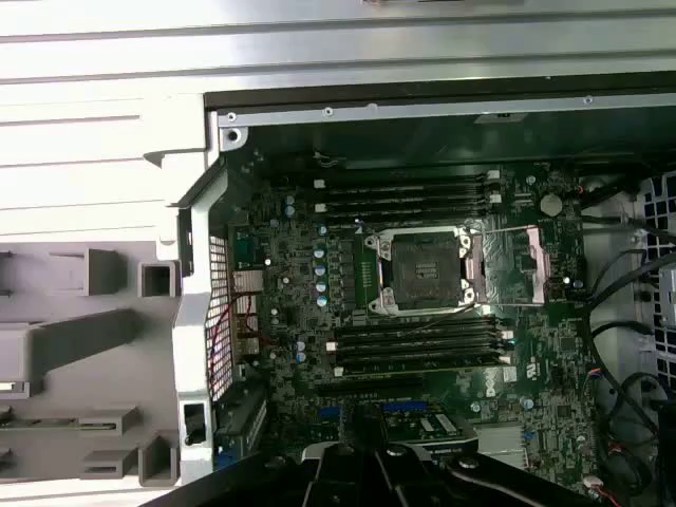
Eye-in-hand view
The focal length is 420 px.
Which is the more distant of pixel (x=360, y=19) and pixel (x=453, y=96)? pixel (x=360, y=19)
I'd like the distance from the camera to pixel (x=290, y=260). about 36.2 cm
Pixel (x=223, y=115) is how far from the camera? about 21.4 cm
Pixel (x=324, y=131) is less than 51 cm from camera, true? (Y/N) Y
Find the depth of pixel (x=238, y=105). about 21.3 cm
